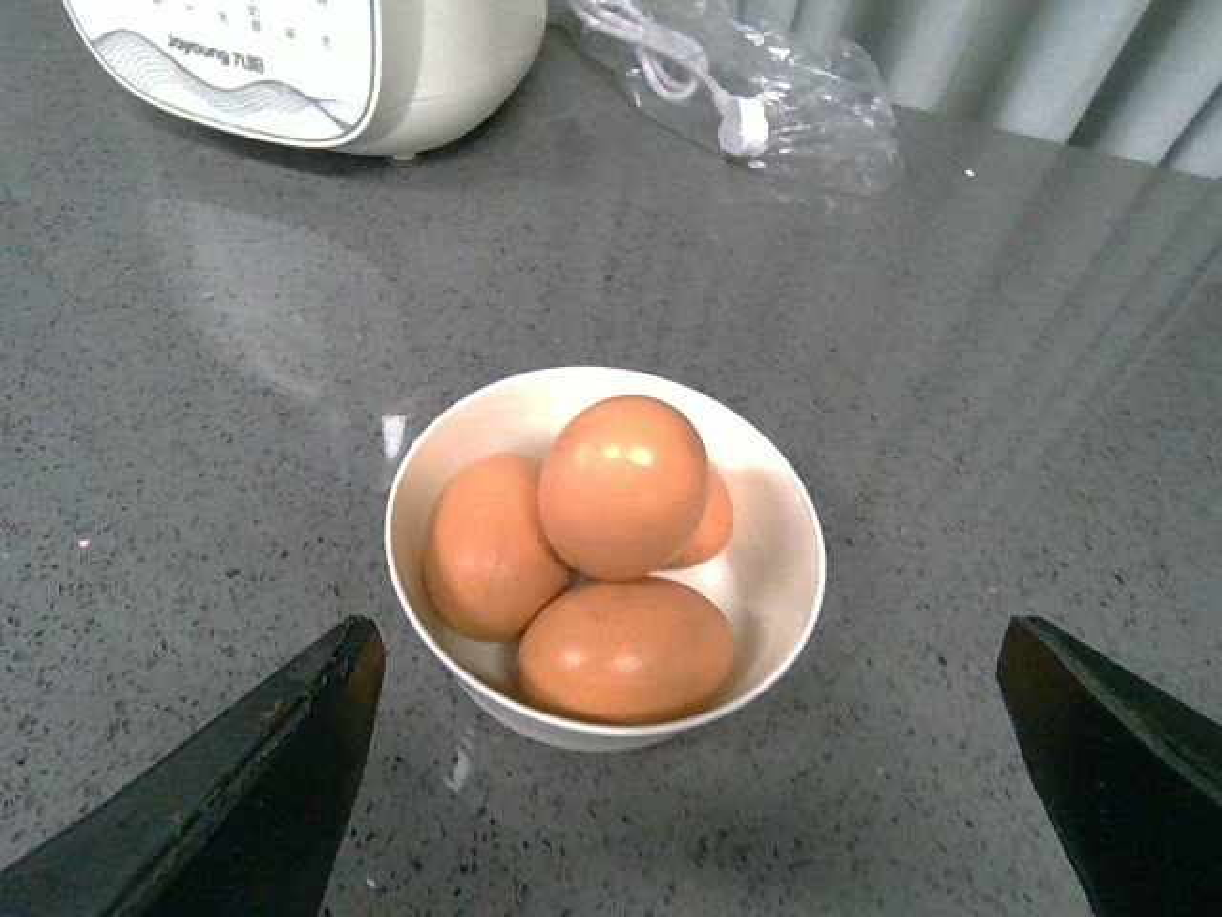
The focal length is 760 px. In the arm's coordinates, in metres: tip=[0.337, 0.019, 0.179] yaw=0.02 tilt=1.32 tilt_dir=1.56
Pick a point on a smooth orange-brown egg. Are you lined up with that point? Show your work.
Smooth orange-brown egg: at (625, 467)
Going straight down, the gripper lands at: (580, 908)
Error right in the image ≈ -0.002 m
Error up in the image ≈ 0.069 m
Image right, in the arm's axes = (cos(yaw), sin(yaw)) = (cos(0.02), sin(0.02)) = (1.000, 0.020)
Image up, in the arm's axes = (-sin(yaw), cos(yaw)) = (-0.020, 1.000)
Move = error right * image right + error up * image up = -0.002 * (1.000, 0.020) + 0.069 * (-0.020, 1.000) = (-0.003, 0.069) m
Goal = tip + move = (0.337, 0.019) + (-0.003, 0.069) = (0.334, 0.088) m
Distance to move = sqrt((-0.003)^2 + 0.069^2) = 0.069 m
Lined up (within 0.02 m)? 0.069 >= 0.02, so no
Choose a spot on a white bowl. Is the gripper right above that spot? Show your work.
White bowl: at (766, 581)
Going straight down, the gripper lands at: (580, 908)
Error right in the image ≈ 0.050 m
Error up in the image ≈ 0.083 m
Image right, in the arm's axes = (cos(yaw), sin(yaw)) = (cos(0.02), sin(0.02)) = (1.000, 0.020)
Image up, in the arm's axes = (-sin(yaw), cos(yaw)) = (-0.020, 1.000)
Move = error right * image right + error up * image up = 0.050 * (1.000, 0.020) + 0.083 * (-0.020, 1.000) = (0.048, 0.084) m
Goal = tip + move = (0.337, 0.019) + (0.048, 0.084) = (0.385, 0.103) m
Distance to move = sqrt(0.048^2 + 0.084^2) = 0.097 m
Lined up (within 0.02 m)? 0.097 >= 0.02, so no
